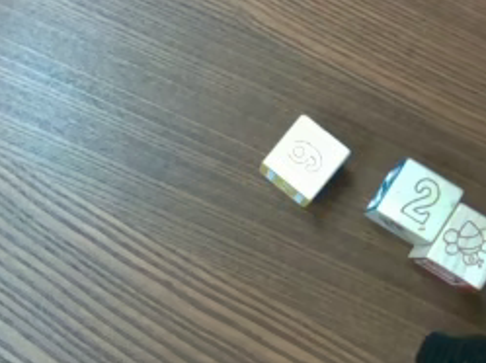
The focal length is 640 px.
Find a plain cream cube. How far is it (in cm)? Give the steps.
Position in the image: (459, 258)
Edges: (442, 277), (482, 215)
Size in the image = √((482 - 442)² + (277 - 215)²) = 74 px
True size ≈ 3.4 cm
Depth = focal length · true size / size in the image = 640 · 3.4 / 74 = 29.4 cm
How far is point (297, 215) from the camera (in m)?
0.326
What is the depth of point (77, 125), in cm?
33.5
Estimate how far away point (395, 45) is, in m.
0.324
